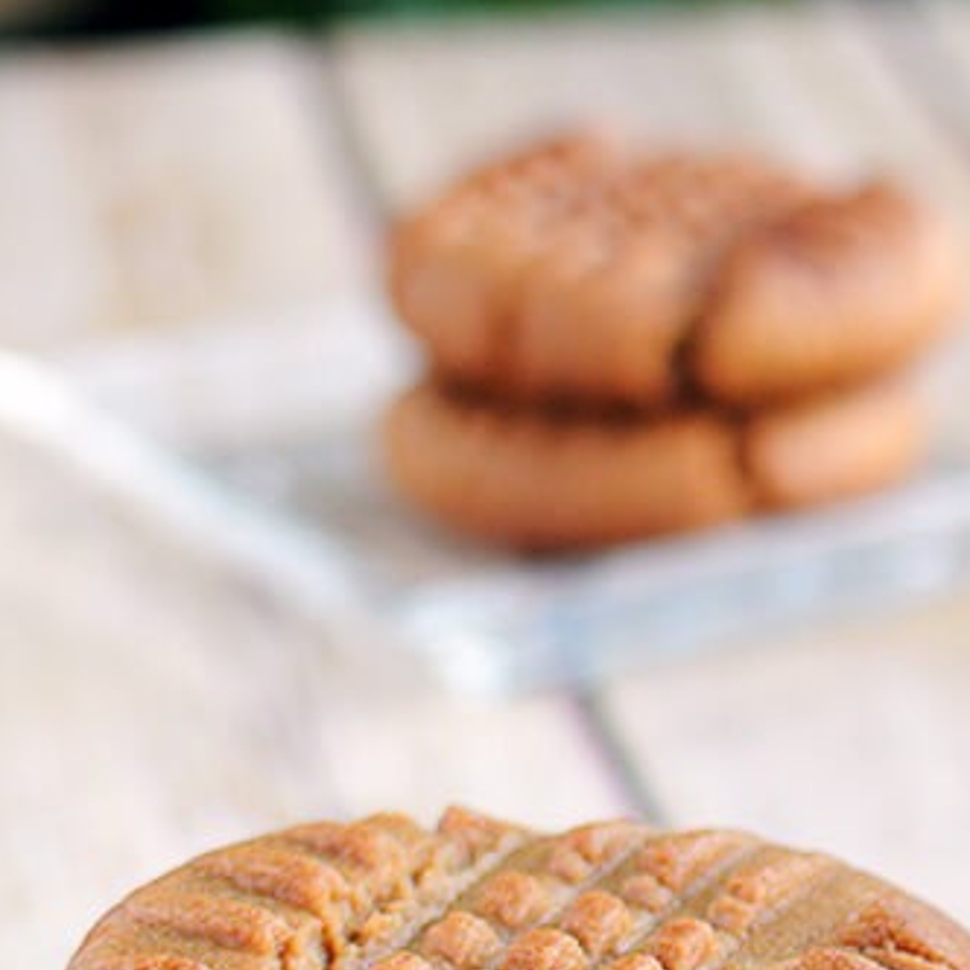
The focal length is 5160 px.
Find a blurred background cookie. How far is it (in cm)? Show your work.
Position in the image: (661, 343)
Endpoints: (392, 407), (965, 302)
Span in pixels = √((965 - 392)² + (407 - 302)²) = 583 px
Actual span ≈ 6.5 cm
Distance from the camera = focal length × actual span / span in pixels = 5160 × 6.5 / 583 = 57.5 cm
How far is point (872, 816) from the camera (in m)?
0.510
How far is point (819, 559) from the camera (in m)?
0.569
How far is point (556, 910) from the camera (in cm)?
35.4
